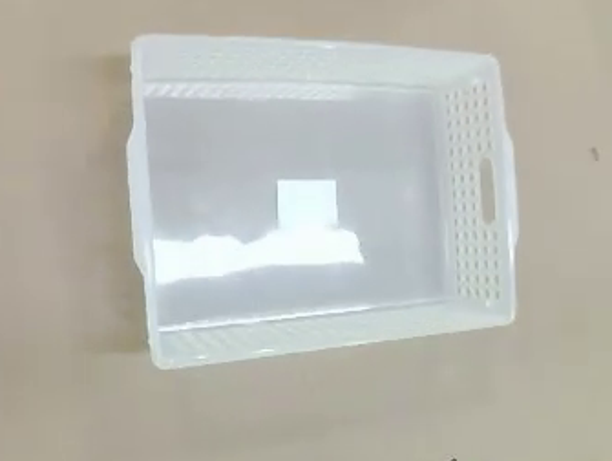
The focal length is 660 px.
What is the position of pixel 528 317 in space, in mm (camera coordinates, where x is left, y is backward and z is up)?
(-214, -607, -78)

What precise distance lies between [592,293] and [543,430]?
149 mm

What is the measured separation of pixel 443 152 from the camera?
56.6 cm

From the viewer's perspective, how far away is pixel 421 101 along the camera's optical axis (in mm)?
563

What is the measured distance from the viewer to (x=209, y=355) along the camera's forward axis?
41.1 cm

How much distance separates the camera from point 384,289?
1.785ft

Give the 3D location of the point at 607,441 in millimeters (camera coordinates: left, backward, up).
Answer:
(-340, -657, -222)

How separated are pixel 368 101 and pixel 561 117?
223 millimetres

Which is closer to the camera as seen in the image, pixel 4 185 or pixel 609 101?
pixel 4 185

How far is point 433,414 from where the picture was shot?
56.2 centimetres

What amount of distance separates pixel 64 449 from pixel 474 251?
35.8 cm

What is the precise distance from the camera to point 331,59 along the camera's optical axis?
18.76 inches

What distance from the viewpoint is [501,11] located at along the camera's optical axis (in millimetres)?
605

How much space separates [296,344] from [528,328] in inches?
10.79

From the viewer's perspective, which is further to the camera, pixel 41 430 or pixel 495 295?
pixel 495 295

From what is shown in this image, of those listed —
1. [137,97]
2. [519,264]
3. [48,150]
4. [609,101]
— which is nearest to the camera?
[137,97]

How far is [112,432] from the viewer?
45.3 cm

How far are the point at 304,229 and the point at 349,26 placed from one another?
0.176 m

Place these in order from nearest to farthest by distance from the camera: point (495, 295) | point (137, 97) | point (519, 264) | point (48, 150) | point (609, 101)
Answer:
point (137, 97), point (48, 150), point (495, 295), point (519, 264), point (609, 101)

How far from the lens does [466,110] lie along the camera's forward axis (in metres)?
0.540

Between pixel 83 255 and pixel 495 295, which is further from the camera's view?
pixel 495 295

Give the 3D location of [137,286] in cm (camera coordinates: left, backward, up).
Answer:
(12.1, -46.5, -3.9)
